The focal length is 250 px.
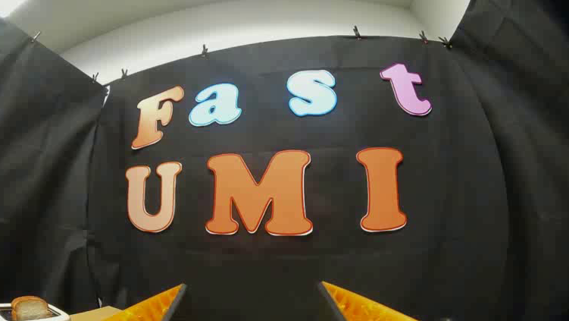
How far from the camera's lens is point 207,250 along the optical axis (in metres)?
0.799

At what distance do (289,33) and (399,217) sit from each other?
4.262 ft

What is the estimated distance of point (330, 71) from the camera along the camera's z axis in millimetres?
973

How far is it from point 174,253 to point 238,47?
3.714 ft

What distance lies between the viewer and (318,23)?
1359mm

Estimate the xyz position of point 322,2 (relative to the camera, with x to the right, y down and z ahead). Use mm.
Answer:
(321, -1338, 1466)

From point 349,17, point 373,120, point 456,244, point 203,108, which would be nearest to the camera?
point 456,244

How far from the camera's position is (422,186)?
2.453ft

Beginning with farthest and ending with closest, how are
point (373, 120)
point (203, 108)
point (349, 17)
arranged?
point (349, 17)
point (203, 108)
point (373, 120)

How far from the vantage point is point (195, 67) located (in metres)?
1.141

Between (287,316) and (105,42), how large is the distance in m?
2.829

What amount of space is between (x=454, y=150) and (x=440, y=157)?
3.15 inches

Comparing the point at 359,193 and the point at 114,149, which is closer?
the point at 359,193

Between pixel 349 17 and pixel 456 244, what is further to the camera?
pixel 349 17

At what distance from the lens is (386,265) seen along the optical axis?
2.219 ft

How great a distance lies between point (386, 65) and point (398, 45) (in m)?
0.194

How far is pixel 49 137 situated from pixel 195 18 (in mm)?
1454

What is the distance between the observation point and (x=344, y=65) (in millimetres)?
976

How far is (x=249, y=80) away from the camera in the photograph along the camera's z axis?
1.030 meters

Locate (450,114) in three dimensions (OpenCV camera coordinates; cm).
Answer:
(66.3, -22.4, 81.6)

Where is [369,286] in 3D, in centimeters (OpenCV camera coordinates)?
(28.3, 44.2, 66.0)

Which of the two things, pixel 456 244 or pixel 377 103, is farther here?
pixel 377 103

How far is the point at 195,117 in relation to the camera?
1.014m
